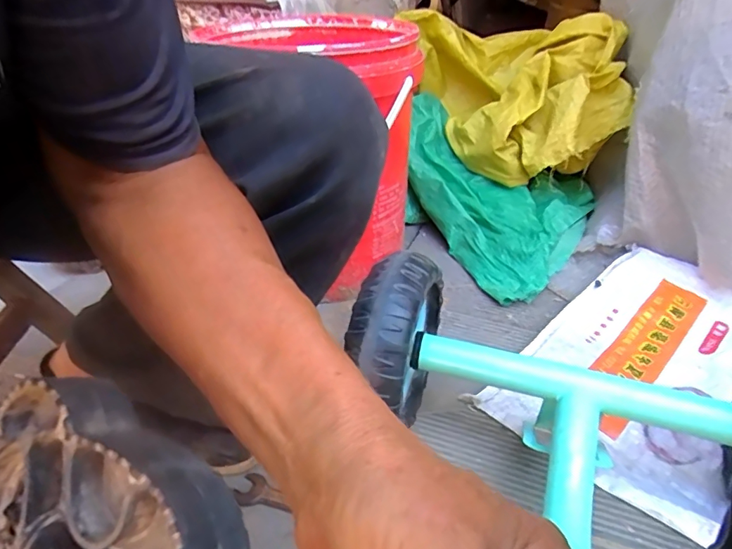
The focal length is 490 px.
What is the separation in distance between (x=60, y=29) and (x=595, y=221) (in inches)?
34.70

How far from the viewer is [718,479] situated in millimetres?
480

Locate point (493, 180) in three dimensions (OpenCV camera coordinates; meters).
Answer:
(0.250, -0.184, 0.958)

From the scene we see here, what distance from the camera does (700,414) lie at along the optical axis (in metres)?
0.420

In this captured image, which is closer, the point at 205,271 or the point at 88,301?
the point at 205,271

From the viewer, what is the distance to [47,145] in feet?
0.911

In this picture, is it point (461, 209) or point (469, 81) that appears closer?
point (461, 209)

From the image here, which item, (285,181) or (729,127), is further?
(729,127)

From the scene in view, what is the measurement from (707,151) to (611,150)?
28.3cm

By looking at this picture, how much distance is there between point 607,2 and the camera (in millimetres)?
876

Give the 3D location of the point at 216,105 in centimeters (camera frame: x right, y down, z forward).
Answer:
(-9.6, -10.8, 32.2)

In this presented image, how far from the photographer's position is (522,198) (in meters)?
0.926

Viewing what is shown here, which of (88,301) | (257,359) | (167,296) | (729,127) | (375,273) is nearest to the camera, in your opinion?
(257,359)

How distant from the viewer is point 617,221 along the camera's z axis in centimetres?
83.6

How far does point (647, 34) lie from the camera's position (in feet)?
2.620

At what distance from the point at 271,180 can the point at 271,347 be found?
13.7 centimetres

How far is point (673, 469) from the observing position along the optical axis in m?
0.498

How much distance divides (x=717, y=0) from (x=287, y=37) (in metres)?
0.580

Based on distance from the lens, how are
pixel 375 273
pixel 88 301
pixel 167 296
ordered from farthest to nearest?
pixel 88 301
pixel 375 273
pixel 167 296

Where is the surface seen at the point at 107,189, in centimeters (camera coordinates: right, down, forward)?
(-14.0, -4.6, 27.1)

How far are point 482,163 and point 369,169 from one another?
0.666 metres

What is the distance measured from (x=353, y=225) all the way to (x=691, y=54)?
1.913 feet

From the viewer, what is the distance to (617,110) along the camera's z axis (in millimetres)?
871
